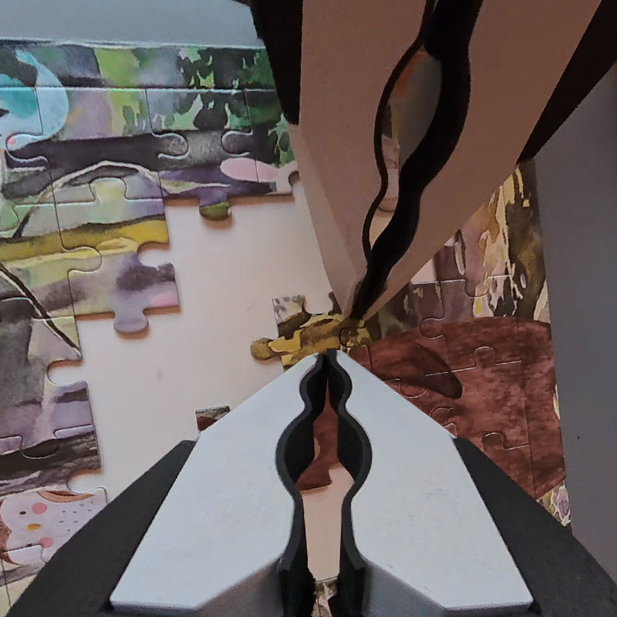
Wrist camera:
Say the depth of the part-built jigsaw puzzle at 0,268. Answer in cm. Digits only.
14.4

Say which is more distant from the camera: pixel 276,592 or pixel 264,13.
pixel 264,13

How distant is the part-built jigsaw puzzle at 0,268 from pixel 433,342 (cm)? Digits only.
14.3

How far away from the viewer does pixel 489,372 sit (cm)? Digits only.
16.9

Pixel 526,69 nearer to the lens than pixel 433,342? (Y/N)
Y.

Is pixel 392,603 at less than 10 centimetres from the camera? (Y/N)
Y.

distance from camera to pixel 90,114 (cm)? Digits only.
15.7

